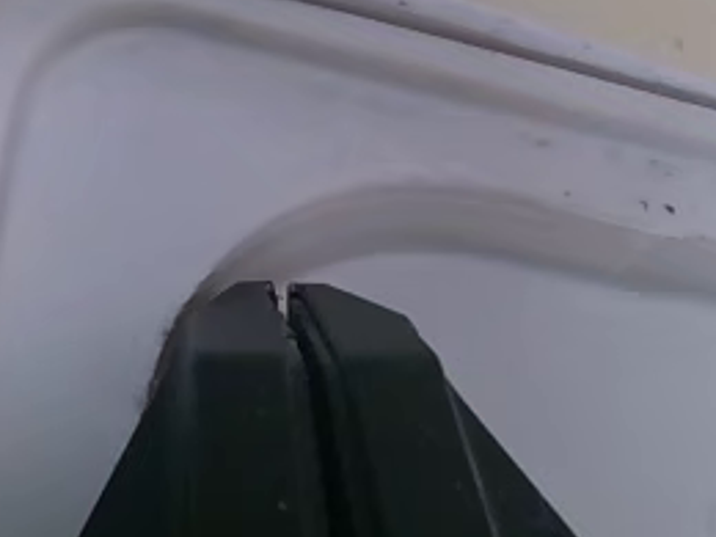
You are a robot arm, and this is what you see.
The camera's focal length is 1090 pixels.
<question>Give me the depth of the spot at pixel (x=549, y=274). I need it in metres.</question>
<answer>0.123</answer>
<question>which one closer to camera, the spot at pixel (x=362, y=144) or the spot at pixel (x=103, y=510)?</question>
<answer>spot at pixel (x=103, y=510)</answer>
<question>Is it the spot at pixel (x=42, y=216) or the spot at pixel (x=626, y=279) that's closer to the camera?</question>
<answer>spot at pixel (x=42, y=216)</answer>
